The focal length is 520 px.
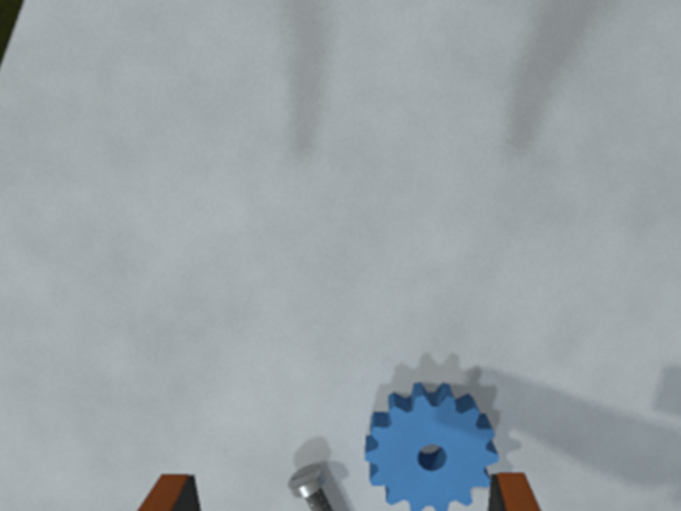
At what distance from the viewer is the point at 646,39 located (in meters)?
0.183

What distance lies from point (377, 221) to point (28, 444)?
17.0 cm

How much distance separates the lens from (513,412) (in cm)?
20.7

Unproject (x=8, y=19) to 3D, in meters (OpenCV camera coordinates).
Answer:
(-0.388, -0.276, 0.684)

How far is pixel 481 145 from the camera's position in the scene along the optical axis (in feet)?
0.632

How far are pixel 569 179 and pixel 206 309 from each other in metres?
0.148

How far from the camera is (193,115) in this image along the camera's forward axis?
198 mm

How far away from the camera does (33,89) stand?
0.201 meters

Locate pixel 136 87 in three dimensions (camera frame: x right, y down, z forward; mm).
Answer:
(-71, -59, 198)

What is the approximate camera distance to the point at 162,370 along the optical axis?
21.4cm

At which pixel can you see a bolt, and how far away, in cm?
[319,502], 20.7 cm

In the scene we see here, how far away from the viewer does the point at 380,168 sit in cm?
19.6

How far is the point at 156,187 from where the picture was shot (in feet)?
0.666

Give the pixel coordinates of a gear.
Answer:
(437, 466)
